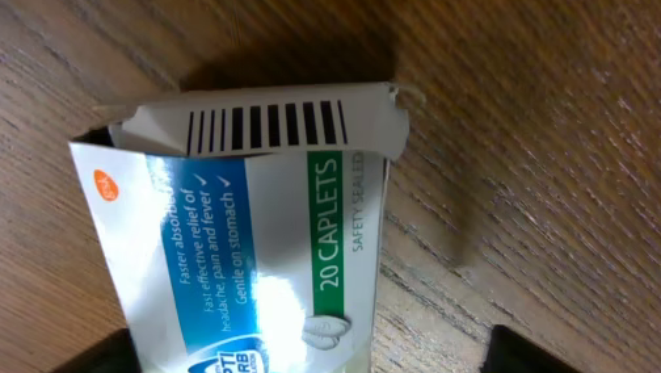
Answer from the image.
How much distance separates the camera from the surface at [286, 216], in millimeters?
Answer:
60mm
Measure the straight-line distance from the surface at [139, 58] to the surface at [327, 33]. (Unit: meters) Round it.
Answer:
0.04m
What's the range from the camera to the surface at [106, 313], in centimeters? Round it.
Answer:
11cm
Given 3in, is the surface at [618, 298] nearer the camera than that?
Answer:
no
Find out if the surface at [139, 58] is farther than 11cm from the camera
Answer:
no
